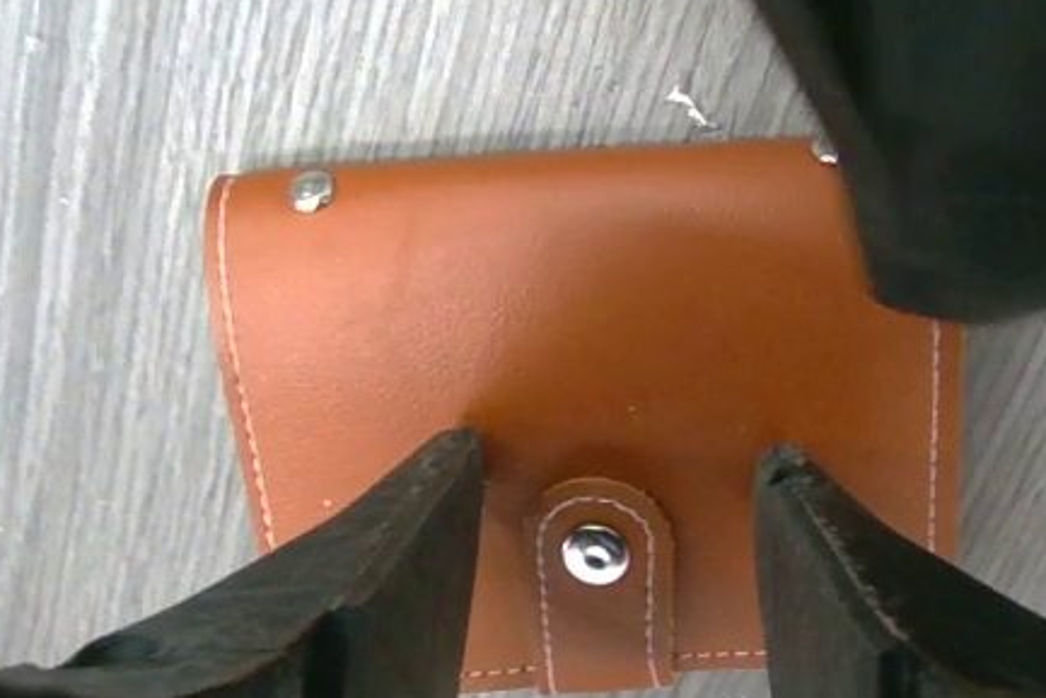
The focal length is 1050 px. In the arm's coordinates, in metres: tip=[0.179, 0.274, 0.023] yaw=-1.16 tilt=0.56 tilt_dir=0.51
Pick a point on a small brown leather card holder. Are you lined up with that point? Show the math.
Small brown leather card holder: pixel (605, 305)
Spot straight below the gripper: (612, 458)
Error right in the image ~ -0.001 m
Error up in the image ~ 0.023 m
Image right, in the arm's axes = (cos(yaw), sin(yaw)) = (cos(-1.16), sin(-1.16)) = (0.399, -0.917)
Image up, in the arm's axes = (-sin(yaw), cos(yaw)) = (0.917, 0.399)
Move = error right * image right + error up * image up = -0.001 * (0.399, -0.917) + 0.023 * (0.917, 0.399) = (0.021, 0.010) m
Goal = tip + move = (0.179, 0.274) + (0.021, 0.010) = (0.200, 0.284) m
Length of the move = sqrt(0.021**2 + 0.010**2) = 0.023 m
Lined up (within 0.02 m)? 0.023 >= 0.02, so no
